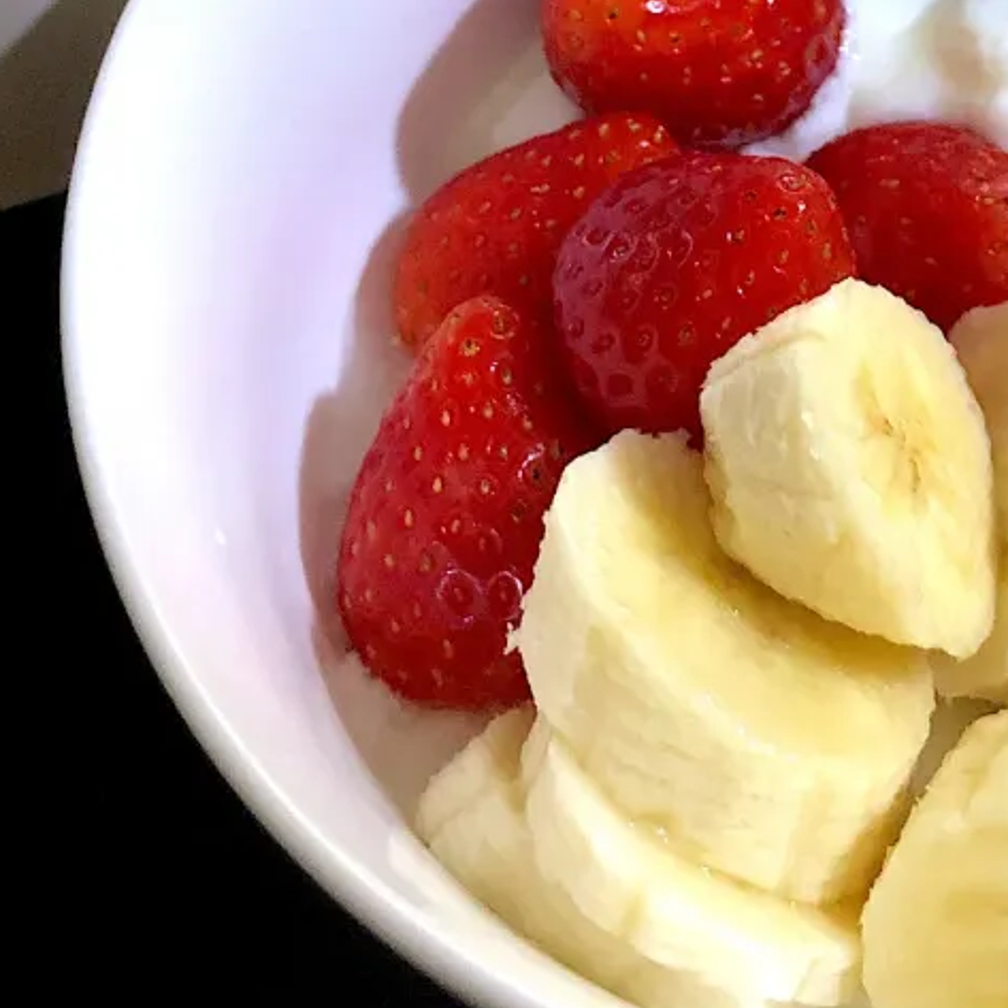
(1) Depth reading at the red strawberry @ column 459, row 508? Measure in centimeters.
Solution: 21.7 centimeters
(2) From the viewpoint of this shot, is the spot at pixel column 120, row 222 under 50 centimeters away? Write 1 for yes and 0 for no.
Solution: 1
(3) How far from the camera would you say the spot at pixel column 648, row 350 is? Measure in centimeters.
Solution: 21.9 centimeters
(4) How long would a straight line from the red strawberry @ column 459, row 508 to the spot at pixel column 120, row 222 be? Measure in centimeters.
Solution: 3.0 centimeters
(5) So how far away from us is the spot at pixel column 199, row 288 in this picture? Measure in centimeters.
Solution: 21.8 centimeters
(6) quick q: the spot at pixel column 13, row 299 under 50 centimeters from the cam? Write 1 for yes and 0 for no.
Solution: 1
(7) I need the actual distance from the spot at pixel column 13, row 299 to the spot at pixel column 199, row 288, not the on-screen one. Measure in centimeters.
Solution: 3.2 centimeters
